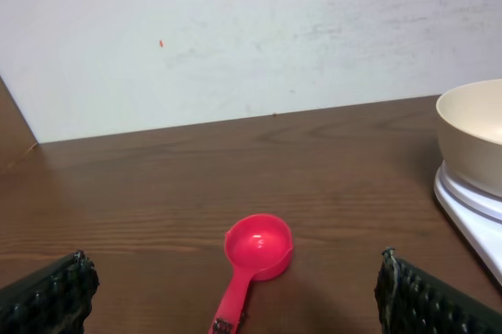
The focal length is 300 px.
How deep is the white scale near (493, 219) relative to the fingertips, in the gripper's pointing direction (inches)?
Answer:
5.8 inches
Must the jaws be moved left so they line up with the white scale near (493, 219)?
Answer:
No
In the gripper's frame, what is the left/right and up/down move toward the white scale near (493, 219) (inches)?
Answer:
Right 8.9 inches; down 3.4 inches
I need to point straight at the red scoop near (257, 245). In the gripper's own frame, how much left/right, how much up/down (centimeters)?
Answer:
Right 2.0 centimeters; down 13.4 centimeters
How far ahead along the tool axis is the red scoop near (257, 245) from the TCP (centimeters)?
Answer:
17.0 centimeters
